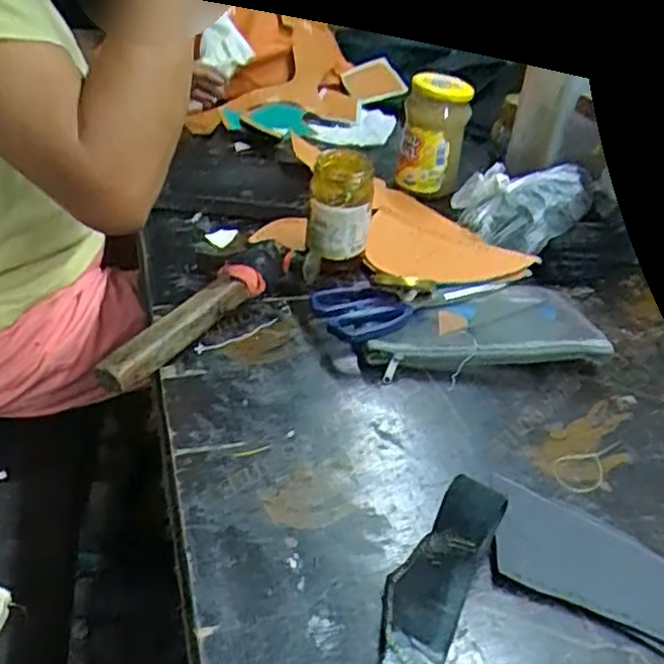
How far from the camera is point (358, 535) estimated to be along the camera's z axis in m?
0.418

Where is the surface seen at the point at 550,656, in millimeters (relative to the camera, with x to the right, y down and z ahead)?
(116, 173, 363)

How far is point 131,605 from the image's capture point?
3.650 feet

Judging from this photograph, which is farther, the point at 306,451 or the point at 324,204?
the point at 324,204

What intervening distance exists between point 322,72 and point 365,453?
66.9 centimetres

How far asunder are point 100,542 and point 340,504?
35.00 inches

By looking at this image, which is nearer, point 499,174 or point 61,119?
point 61,119

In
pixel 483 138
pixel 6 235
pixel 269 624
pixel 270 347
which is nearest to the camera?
pixel 269 624

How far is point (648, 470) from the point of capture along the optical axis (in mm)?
483

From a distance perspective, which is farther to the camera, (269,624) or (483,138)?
(483,138)

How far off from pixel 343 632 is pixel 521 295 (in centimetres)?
35.0

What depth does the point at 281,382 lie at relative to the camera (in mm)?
525

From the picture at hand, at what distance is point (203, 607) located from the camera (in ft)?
1.198

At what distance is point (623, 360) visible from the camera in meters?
0.581

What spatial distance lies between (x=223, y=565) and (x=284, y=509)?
5.4cm

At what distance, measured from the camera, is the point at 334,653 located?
35.4cm

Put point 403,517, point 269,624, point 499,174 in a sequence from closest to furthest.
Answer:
1. point 269,624
2. point 403,517
3. point 499,174

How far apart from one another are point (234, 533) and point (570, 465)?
23.8 centimetres

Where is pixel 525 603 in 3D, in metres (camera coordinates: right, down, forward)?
(0.110, 0.155, 0.388)

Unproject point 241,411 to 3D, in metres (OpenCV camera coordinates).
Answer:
(-0.065, 0.057, 0.493)

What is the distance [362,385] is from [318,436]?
0.216 ft

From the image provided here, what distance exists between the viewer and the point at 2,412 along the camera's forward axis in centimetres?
74.0

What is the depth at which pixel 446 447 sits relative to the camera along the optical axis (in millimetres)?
482
